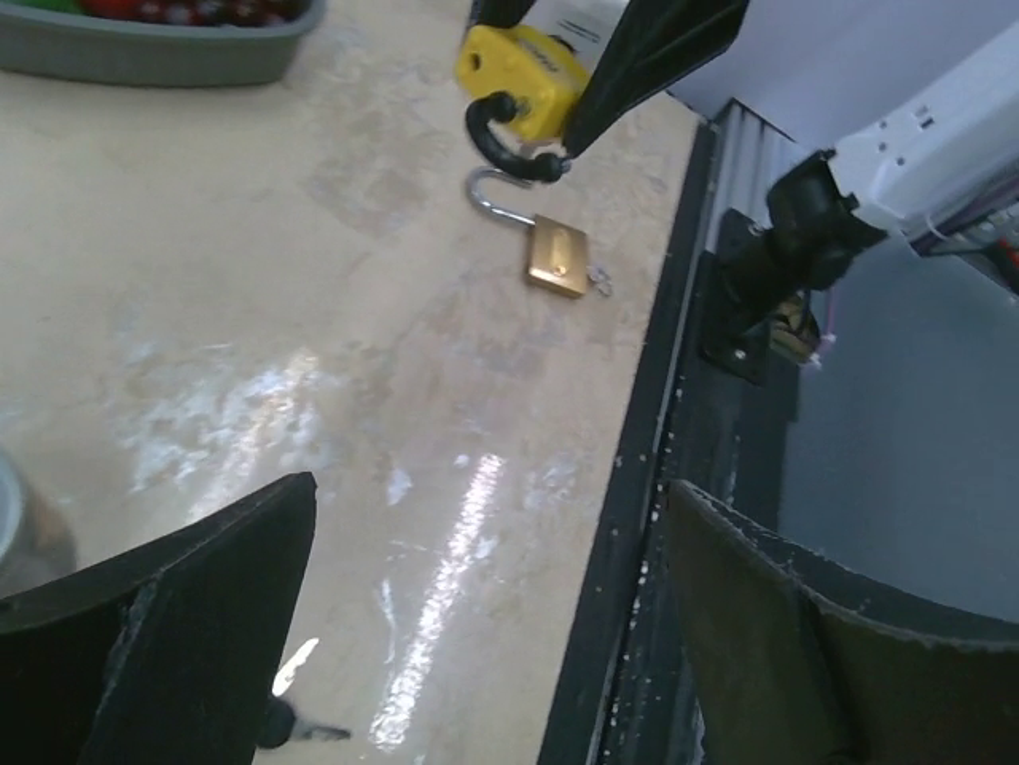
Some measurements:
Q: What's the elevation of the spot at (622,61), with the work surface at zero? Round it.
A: about 0.26 metres
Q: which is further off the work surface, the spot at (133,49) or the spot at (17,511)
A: the spot at (17,511)
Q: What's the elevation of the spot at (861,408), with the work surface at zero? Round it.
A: about 0.00 metres
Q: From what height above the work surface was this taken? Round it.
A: about 0.38 metres
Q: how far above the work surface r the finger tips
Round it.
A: about 0.24 metres
